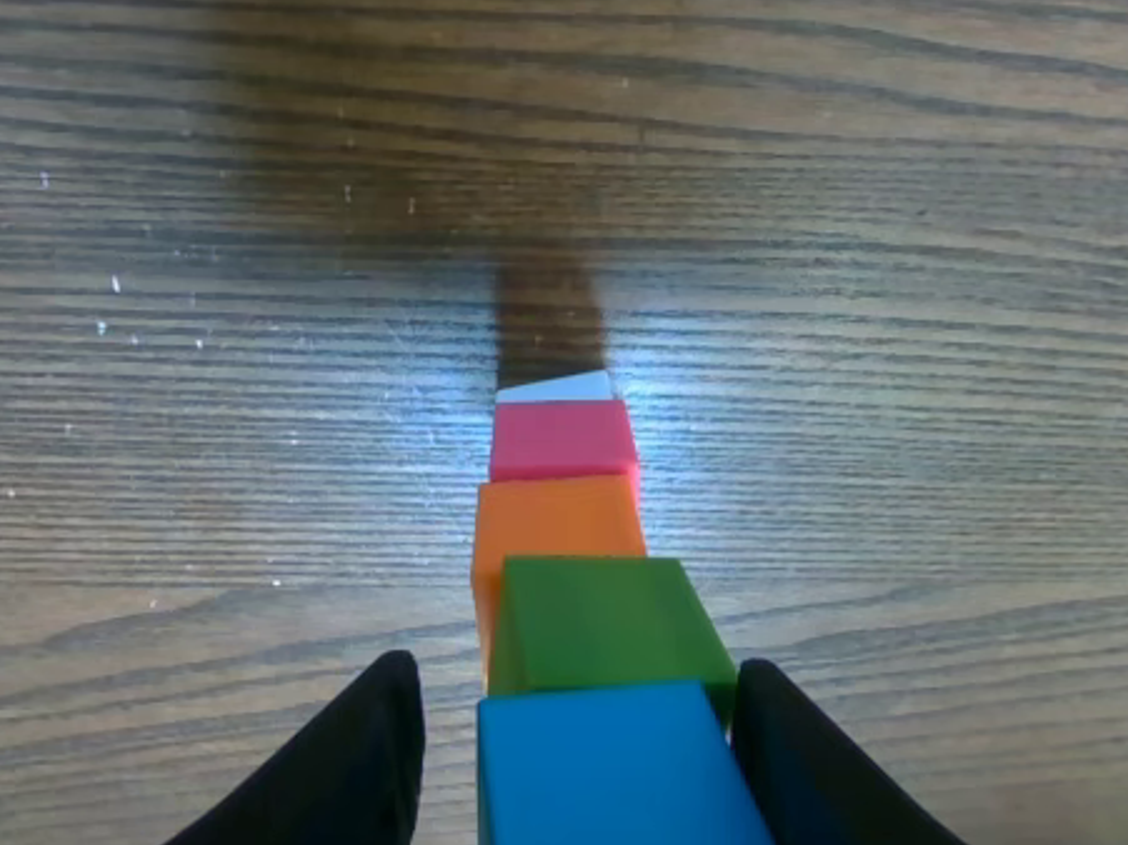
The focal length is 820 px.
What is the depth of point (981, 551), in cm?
21.5
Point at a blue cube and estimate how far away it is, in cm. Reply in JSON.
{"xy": [614, 788], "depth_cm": 7.6}
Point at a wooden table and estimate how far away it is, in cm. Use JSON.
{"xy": [73, 366], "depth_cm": 18.1}
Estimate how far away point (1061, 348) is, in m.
0.19
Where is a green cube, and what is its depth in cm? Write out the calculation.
Location: (606, 623)
Edges: (498, 617), (721, 643)
Span in the image = √((721 − 498)² + (643 − 617)²) = 225 px
True span ≈ 2.7 cm
Distance = focal length × true span / span in the image = 820 × 2.7 / 225 = 9.8 cm
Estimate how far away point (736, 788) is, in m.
0.08
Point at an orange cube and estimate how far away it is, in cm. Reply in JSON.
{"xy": [556, 526], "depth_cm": 12.6}
